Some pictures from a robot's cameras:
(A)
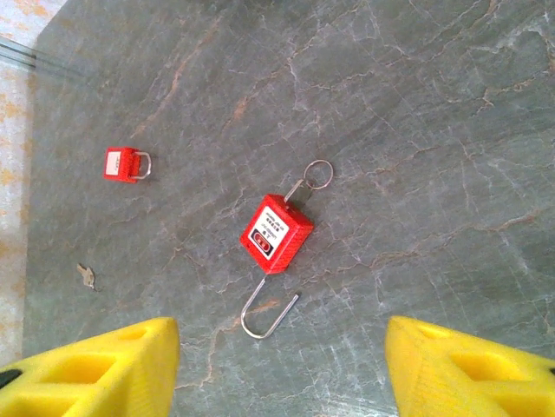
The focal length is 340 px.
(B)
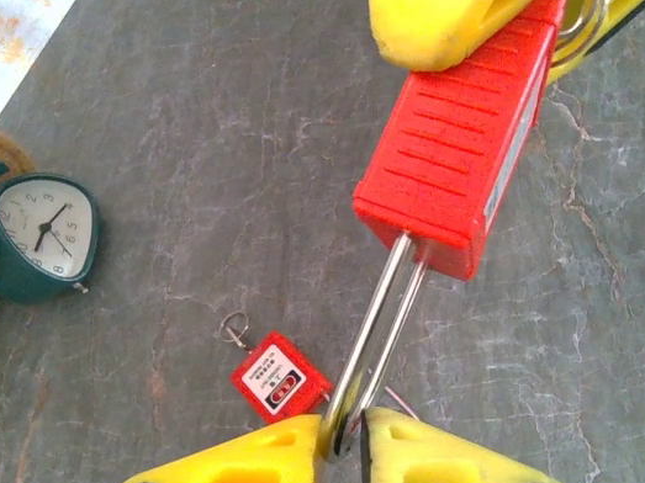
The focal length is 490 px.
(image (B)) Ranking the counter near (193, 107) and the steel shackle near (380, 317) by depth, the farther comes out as the counter.
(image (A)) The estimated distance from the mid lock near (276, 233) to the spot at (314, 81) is 11.8 cm.
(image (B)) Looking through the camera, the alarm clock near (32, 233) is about 34.0 cm away.
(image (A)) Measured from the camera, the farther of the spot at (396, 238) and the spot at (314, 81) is the spot at (314, 81).
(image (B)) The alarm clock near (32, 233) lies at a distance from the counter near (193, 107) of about 16.3 cm.
